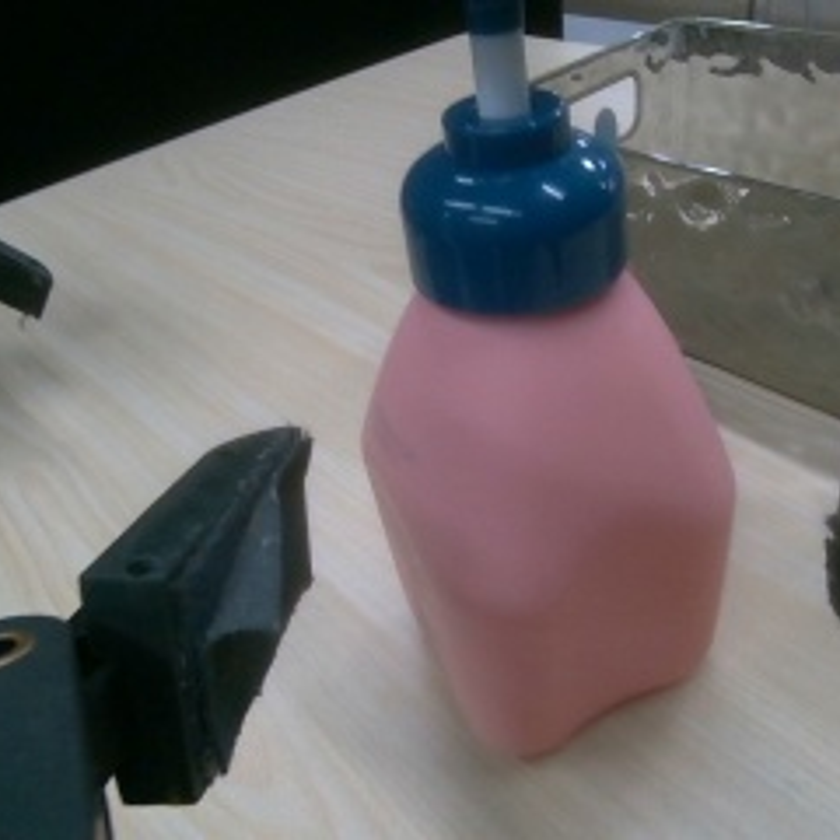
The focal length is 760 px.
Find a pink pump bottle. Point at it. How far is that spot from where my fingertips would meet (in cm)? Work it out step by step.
Where the fingertips would meet: at (559, 463), depth ~ 11.2 cm
Pink pump bottle: at (547, 470), depth ~ 13.0 cm
Forward = object depth - fingertip depth = 13.0 - 11.2 = 1.8 cm
Right of the fingertips ~ -0.1 cm
Down from the fingertips ~ 0.2 cm
Total distance = sqrt(forward**2 + right**2 + down**2) = sqrt(1.8**2 + (-0.1)**2 + 0.2**2) = 1.8 cm
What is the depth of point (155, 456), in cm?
28.5
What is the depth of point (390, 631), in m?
0.215
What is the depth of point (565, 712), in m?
0.170
